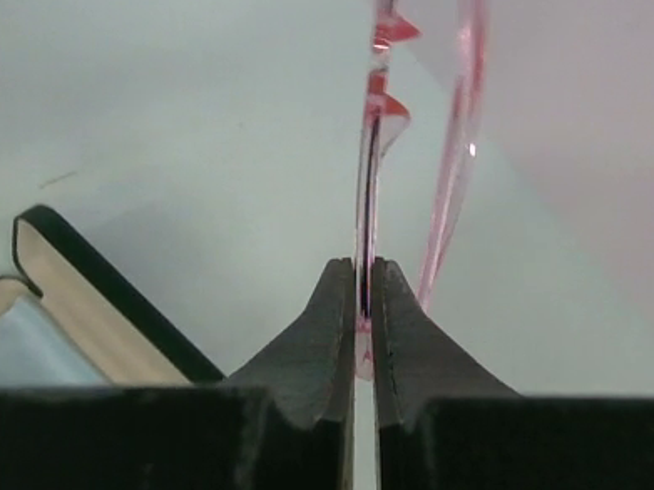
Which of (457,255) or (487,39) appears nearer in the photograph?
(457,255)

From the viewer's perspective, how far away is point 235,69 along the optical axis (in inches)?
20.83

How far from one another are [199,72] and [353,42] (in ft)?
0.58

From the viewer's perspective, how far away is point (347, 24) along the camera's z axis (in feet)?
2.06

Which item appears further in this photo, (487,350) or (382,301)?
(487,350)

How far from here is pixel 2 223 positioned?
38.5 centimetres

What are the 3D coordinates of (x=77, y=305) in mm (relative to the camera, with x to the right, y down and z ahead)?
(-124, 30, 339)

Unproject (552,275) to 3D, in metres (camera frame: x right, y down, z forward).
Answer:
(0.205, 0.027, 0.583)

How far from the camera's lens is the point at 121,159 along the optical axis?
441 mm

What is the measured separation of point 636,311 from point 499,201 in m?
0.17

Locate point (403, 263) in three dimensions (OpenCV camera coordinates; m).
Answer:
(0.061, 0.014, 0.511)

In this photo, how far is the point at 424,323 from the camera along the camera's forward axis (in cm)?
10.3

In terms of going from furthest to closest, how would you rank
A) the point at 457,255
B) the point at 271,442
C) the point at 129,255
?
the point at 457,255 > the point at 129,255 > the point at 271,442

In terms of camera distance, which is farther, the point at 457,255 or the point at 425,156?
the point at 425,156

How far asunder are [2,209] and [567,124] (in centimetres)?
45.3

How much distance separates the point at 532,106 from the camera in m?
0.59

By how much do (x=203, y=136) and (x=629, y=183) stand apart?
36.7 centimetres

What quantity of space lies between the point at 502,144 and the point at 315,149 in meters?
0.21

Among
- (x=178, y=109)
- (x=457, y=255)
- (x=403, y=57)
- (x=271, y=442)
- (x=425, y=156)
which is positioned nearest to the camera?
(x=271, y=442)

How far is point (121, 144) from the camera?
44.7 cm

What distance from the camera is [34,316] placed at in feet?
1.19

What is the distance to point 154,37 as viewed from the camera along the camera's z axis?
50.7 centimetres
